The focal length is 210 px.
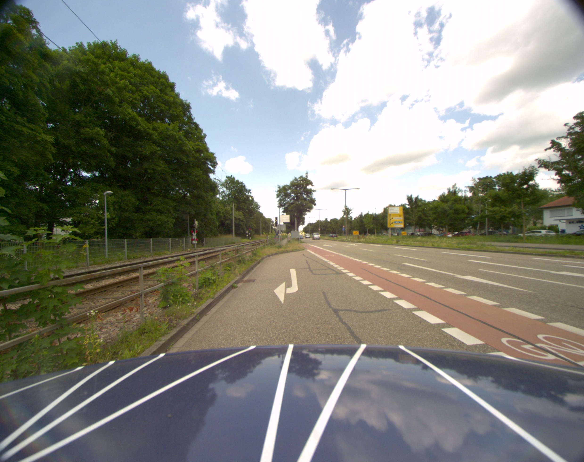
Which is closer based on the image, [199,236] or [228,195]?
[199,236]

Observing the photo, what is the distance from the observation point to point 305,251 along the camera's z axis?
66.8 feet

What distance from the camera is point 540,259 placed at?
10345mm

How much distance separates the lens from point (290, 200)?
40.6 metres

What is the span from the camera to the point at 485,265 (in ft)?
30.5

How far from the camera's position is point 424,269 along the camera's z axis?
896 cm

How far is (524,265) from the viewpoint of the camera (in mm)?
9128

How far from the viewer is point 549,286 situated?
5785mm

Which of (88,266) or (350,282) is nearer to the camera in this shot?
(350,282)

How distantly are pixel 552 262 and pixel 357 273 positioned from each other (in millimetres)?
8848

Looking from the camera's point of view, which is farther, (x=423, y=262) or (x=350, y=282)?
(x=423, y=262)

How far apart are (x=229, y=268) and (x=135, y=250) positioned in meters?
16.9

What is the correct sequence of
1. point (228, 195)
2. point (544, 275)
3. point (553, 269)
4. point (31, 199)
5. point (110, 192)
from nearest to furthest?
point (544, 275), point (553, 269), point (31, 199), point (110, 192), point (228, 195)

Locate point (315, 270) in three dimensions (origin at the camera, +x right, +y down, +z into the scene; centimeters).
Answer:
(110, 181, 965)

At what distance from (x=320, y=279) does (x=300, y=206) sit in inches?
1395

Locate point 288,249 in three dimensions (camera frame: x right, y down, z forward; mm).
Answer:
(-310, 1699, 19367)

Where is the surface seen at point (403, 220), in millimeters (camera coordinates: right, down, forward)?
(22026, -2093, 42395)

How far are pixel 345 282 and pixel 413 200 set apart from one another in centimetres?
4306

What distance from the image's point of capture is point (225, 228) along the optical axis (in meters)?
56.9

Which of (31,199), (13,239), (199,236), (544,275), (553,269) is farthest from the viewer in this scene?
(199,236)

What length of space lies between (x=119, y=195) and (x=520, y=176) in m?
38.7

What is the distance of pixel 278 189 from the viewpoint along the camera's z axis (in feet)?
136

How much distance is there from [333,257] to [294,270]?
5114 millimetres
